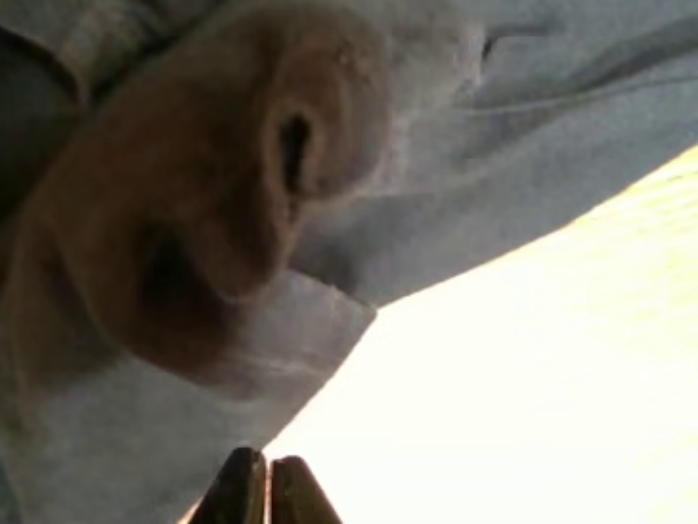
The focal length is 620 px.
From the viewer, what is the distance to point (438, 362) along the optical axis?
176 millimetres

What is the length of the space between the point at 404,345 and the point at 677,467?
108 mm

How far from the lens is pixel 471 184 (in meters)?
0.151

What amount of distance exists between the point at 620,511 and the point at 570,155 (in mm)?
128

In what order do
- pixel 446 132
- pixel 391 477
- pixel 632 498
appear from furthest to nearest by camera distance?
1. pixel 632 498
2. pixel 391 477
3. pixel 446 132

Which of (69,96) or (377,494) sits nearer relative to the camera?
(69,96)

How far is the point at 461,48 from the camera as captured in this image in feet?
0.435

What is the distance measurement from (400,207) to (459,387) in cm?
6.1

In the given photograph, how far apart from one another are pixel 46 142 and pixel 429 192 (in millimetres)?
86

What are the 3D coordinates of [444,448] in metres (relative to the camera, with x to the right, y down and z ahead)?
(0.028, 0.055, 0.188)

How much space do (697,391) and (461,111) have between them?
12.4cm

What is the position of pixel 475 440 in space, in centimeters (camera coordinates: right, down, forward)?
(3.7, 5.3, 18.9)

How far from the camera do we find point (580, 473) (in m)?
0.204

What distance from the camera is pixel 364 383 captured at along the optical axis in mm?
173

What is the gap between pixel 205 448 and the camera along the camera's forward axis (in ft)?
0.479

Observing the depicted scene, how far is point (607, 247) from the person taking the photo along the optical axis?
0.176 meters

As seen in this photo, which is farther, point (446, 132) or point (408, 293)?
point (408, 293)

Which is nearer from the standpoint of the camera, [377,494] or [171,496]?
[171,496]

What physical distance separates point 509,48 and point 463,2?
1.5 centimetres

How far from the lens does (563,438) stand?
0.197 m

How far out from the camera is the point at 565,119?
14.7 cm

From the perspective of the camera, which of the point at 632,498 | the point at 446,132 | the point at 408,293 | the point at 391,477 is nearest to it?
the point at 446,132

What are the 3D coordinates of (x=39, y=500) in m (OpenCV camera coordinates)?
(-0.074, 0.057, 0.141)
